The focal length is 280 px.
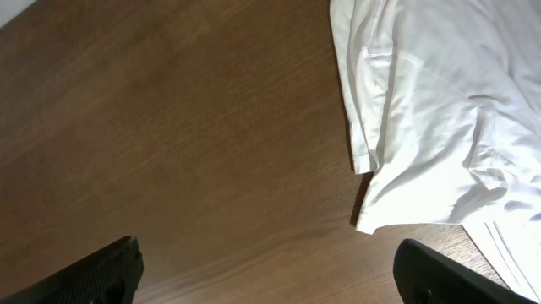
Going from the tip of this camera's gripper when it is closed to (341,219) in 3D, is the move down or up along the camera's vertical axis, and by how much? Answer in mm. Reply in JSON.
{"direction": "down", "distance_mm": 45}

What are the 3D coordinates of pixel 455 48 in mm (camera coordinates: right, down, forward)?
(194, -106, 281)

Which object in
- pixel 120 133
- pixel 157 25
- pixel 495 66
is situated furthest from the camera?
pixel 120 133

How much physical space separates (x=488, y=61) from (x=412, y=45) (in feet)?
0.25

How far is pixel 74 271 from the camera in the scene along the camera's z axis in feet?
0.22

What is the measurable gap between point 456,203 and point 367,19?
22.1 centimetres

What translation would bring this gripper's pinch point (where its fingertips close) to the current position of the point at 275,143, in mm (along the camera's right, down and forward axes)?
(9, -43, 227)

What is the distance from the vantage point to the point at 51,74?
0.35m

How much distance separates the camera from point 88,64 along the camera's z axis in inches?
13.45

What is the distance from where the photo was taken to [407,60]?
0.29 m

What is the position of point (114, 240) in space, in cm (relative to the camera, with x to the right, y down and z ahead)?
(-20.5, 11.9, 36.3)

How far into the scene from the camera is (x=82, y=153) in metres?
0.36

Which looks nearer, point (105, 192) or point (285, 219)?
point (285, 219)

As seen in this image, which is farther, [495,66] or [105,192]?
[105,192]

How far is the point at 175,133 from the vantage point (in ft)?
1.10

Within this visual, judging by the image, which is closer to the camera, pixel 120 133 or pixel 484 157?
pixel 484 157

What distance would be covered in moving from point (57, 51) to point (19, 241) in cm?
27.0

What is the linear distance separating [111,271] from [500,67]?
0.37m

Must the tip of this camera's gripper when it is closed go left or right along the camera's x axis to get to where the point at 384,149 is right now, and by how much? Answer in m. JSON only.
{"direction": "right", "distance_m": 0.128}

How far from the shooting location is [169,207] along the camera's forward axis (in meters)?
0.35

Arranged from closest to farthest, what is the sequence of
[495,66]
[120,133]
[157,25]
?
[495,66] < [157,25] < [120,133]

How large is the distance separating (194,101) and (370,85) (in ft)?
0.66

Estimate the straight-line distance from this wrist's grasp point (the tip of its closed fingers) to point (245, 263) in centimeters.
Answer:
27.1

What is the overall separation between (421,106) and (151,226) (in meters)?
0.35

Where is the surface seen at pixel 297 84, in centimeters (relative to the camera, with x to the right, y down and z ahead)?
(3.4, -7.5, 31.2)

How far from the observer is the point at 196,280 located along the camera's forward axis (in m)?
0.35

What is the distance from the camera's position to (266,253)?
33.7 cm
